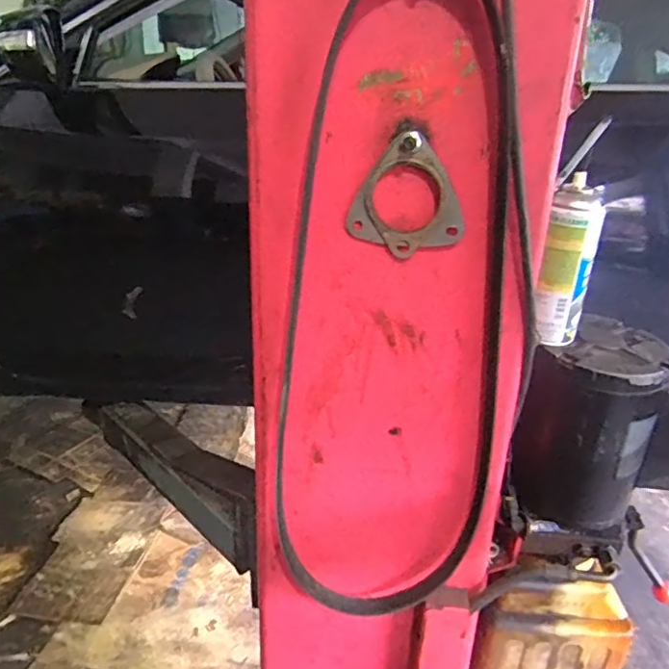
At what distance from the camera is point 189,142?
1505 mm

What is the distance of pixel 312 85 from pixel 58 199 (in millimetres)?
1195

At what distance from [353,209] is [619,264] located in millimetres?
1874

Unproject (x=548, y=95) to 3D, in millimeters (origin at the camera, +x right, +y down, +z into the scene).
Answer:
(186, -207, 478)

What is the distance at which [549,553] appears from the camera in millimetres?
718

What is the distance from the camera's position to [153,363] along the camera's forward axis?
5.376 ft

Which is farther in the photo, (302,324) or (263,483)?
(263,483)

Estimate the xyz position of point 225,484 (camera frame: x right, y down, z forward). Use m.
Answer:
(-0.223, 0.309, 1.192)

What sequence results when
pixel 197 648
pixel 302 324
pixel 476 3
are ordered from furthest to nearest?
pixel 197 648 → pixel 302 324 → pixel 476 3

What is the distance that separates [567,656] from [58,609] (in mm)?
1802

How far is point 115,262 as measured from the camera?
155.1 centimetres

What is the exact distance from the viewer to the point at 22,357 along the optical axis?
1.534 meters

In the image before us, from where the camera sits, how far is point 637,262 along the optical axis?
2017 millimetres

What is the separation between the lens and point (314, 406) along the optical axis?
61.9 centimetres

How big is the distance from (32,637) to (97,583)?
0.251 meters

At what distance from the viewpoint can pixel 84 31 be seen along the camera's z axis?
4.100ft

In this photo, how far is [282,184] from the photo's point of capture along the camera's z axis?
519 millimetres

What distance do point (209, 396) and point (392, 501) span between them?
3.602 feet

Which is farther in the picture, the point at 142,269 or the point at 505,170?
the point at 142,269

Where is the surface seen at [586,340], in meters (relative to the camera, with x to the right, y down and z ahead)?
(0.291, 0.007, 0.642)

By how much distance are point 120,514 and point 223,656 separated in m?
0.808

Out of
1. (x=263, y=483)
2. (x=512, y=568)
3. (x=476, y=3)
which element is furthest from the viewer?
(x=512, y=568)

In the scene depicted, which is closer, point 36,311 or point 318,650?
point 318,650
